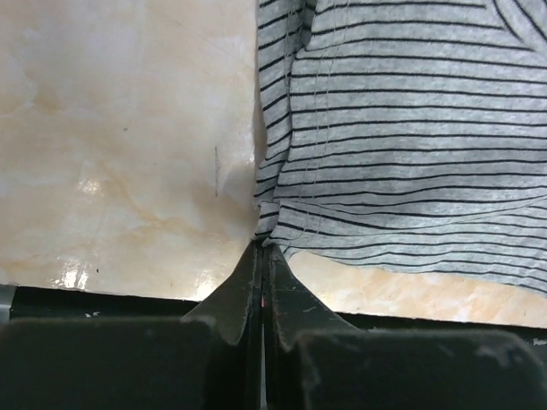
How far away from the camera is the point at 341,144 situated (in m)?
0.154

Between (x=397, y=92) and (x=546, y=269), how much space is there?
0.167 m

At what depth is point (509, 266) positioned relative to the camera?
228mm

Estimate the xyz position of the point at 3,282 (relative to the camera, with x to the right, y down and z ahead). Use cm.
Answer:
(-9.6, 2.7, 13.4)

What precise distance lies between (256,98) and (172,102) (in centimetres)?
2.9

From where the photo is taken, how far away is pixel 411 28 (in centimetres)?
14.0

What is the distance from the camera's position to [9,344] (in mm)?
34

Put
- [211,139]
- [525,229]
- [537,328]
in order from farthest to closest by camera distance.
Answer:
[537,328], [525,229], [211,139]

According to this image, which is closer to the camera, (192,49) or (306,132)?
(192,49)

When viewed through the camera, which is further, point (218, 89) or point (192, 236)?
point (192, 236)

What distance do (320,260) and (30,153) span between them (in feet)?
0.401

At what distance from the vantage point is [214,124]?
0.133 meters

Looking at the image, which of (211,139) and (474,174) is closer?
(211,139)

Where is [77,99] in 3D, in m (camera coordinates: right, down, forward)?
(-0.060, -0.032, 0.115)

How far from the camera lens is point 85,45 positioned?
0.109 meters

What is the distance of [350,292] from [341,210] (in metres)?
0.049

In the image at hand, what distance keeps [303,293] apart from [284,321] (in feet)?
0.065

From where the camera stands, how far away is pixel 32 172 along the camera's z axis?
0.120m

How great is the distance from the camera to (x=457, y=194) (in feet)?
0.610

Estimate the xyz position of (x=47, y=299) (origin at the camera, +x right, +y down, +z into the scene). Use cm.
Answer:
(-8.6, 3.6, 14.3)

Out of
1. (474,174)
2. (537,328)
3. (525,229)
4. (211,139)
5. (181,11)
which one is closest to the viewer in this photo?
(181,11)

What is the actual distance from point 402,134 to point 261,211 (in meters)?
0.066

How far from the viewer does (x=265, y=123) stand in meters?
0.139
